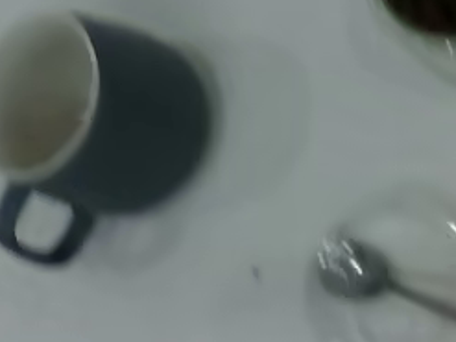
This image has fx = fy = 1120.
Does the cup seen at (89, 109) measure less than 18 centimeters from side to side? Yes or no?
Yes.
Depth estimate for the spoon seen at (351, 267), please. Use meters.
It's about 0.493 meters away.
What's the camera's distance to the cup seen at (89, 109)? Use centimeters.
47.5 centimeters.
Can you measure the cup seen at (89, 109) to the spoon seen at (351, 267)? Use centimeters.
I get 13.3 centimeters.
